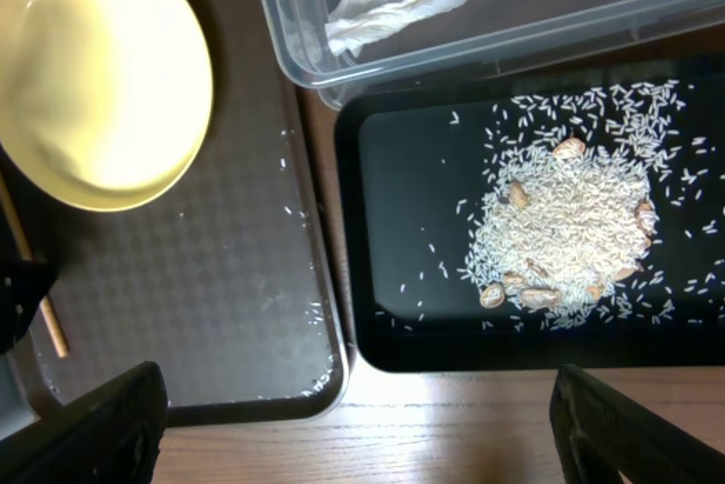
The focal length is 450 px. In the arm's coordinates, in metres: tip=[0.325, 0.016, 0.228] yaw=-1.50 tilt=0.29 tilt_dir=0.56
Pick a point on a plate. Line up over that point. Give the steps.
Plate: at (97, 95)
Going straight down, the gripper lands at: (400, 231)
Gap right in the image ≈ -0.232 m
Gap up in the image ≈ 0.100 m
Image right, in the arm's axes = (cos(yaw), sin(yaw)) = (cos(-1.50), sin(-1.50)) = (0.071, -0.997)
Image up, in the arm's axes = (-sin(yaw), cos(yaw)) = (0.997, 0.071)
Move = gap right × image right + gap up × image up = -0.232 × (0.071, -0.997) + 0.100 × (0.997, 0.071) = (0.083, 0.238) m
Goal = tip + move = (0.325, 0.016) + (0.083, 0.238) = (0.408, 0.254) m
Distance to move = √(0.083² + 0.238²) = 0.252 m
Lined up before the move (within 0.02 m)? 0.252 ≥ 0.02, so no
